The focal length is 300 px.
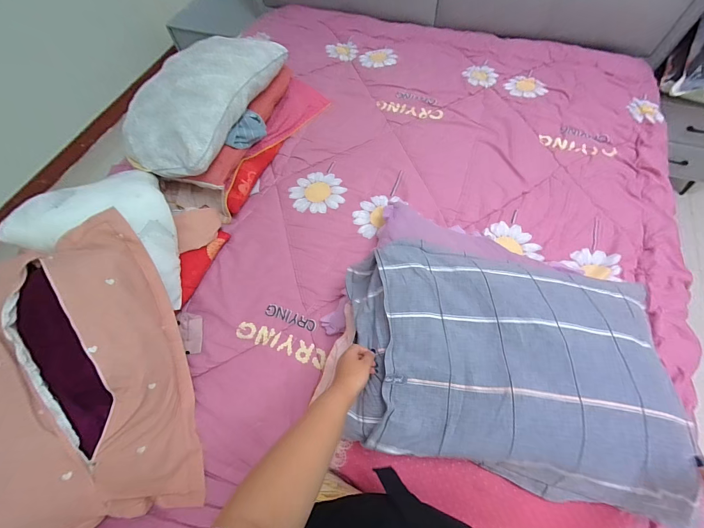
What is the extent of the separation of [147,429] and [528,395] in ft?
2.44

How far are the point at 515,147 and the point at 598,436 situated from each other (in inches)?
35.12

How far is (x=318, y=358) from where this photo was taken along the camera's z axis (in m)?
0.77

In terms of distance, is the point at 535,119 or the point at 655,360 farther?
the point at 535,119

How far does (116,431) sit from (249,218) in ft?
1.98

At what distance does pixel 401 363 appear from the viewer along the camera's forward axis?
21.04 inches

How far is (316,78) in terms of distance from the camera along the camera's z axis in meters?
1.22

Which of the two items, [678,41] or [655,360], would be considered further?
[678,41]

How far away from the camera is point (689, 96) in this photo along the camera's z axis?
110.1 cm

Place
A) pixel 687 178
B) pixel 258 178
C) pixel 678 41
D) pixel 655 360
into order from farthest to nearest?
1. pixel 687 178
2. pixel 678 41
3. pixel 258 178
4. pixel 655 360

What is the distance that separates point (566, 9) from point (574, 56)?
21.0 centimetres

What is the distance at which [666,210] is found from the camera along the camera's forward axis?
89.7 centimetres

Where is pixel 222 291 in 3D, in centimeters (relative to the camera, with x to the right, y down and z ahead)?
(-36.0, 7.7, 84.4)

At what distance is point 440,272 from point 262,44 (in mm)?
923

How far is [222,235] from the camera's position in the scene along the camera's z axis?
0.90 meters

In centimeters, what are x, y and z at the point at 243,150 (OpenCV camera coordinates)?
(-34.0, -35.6, 96.0)

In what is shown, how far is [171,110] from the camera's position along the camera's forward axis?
2.659 feet

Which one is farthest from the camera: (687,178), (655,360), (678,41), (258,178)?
(687,178)

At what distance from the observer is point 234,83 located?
33.76 inches

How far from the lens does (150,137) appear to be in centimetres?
82.9

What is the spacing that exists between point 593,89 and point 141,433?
5.718 ft

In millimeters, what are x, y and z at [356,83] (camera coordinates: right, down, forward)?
(17, -719, 1214)

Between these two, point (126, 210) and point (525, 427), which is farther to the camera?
point (126, 210)
